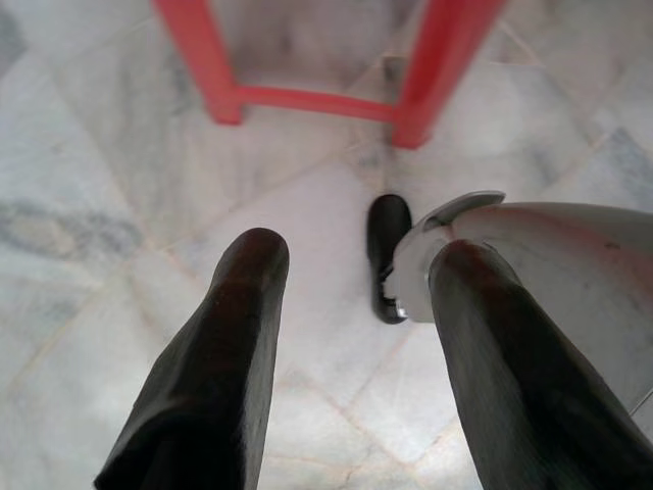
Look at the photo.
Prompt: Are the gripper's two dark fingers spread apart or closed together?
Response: The gripper is open, with a wide gap between its fingers.

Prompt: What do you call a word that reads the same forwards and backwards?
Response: A palindrome

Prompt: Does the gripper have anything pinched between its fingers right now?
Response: No, nothing is pinched between the fingers.

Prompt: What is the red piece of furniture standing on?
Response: The red legs are standing on a marble-look tiled floor.

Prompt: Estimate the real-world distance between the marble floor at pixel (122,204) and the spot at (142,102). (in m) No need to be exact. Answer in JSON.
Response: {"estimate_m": 0.16}

